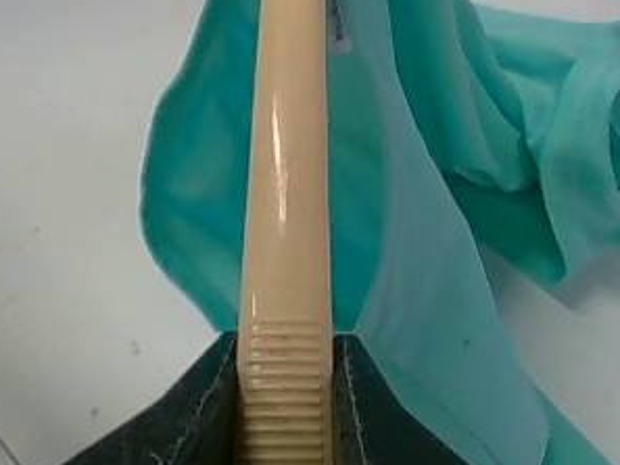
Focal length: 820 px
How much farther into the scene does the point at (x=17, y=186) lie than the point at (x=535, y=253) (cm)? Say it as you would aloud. Twelve centimetres
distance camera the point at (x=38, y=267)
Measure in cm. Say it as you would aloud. Forty-nine centimetres
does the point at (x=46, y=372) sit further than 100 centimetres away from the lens Nope
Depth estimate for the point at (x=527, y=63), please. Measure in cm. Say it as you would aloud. Forty-four centimetres
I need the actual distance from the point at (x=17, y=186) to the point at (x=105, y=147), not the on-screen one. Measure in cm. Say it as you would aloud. Six centimetres
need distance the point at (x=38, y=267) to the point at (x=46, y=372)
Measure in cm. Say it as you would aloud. Seven centimetres
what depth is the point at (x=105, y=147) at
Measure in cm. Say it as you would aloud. Fifty-four centimetres
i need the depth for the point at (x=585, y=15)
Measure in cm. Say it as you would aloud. Fifty-three centimetres
